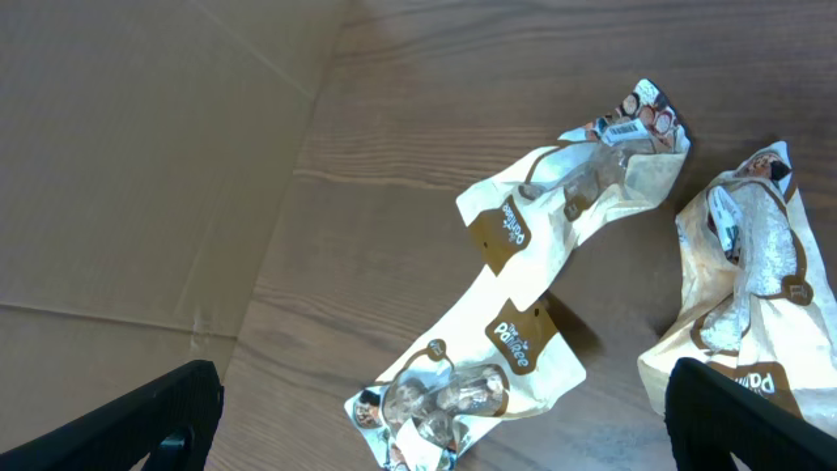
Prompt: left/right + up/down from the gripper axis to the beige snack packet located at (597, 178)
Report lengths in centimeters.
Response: right: 16 cm / down: 5 cm

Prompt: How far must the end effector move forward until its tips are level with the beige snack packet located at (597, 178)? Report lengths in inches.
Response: roughly 12 in

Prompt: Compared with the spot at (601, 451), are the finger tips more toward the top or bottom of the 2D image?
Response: top

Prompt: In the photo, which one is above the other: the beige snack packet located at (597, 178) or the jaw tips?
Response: the beige snack packet located at (597, 178)

